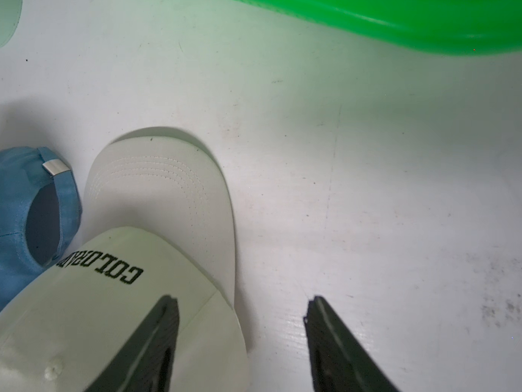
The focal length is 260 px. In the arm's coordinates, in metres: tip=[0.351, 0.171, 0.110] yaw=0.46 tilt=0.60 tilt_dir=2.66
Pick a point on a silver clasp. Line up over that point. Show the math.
Silver clasp: pixel (56, 167)
Spot straight below the gripper: (290, 237)
Error right in the picture: about -0.249 m
Error up in the picture: about 0.049 m
Picture right, in the arm's axes = (cos(yaw), sin(yaw)) = (cos(0.46), sin(0.46)) = (0.896, 0.444)
Picture up, in the arm's axes = (-sin(yaw), cos(yaw)) = (-0.444, 0.896)
Move = error right * picture right + error up * picture up = -0.249 * (0.896, 0.444) + 0.049 * (-0.444, 0.896) = (-0.245, -0.067) m
New position = tip + move = (0.351, 0.171) + (-0.245, -0.067) = (0.106, 0.104) m
Distance to move = sqrt((-0.245)^2 + (-0.067)^2) = 0.254 m
Lined up already (within 0.02 m)? 0.254 >= 0.02, so no
